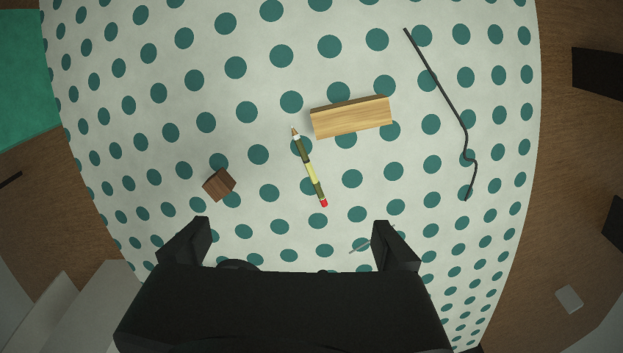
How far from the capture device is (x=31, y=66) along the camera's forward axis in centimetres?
63.4

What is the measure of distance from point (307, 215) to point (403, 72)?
0.23 meters

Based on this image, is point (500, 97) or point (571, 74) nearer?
point (500, 97)

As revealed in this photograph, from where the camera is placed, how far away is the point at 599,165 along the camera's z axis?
110.3 centimetres

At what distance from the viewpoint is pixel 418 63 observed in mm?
282

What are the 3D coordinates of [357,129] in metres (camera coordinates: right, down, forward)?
(0.050, -0.051, 0.286)

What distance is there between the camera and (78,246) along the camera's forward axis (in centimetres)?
142.2

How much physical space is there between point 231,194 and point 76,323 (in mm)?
1484

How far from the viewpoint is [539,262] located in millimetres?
1437

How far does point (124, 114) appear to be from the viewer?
30.8 cm

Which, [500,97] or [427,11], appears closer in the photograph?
[427,11]

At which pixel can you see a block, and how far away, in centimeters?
(350, 116), 28.0 centimeters

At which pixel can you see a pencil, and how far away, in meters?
(308, 167), 0.330 meters

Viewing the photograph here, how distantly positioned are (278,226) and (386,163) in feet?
0.56

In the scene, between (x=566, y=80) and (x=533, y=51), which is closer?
(x=533, y=51)

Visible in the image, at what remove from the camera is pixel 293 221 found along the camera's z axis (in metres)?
0.37

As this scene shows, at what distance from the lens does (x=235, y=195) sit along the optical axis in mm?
357

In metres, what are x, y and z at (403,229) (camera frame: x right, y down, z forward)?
(0.137, 0.079, 0.379)

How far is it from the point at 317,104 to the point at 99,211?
0.42m
